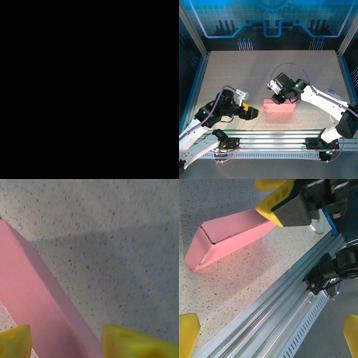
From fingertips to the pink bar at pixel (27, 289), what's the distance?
3.9 centimetres
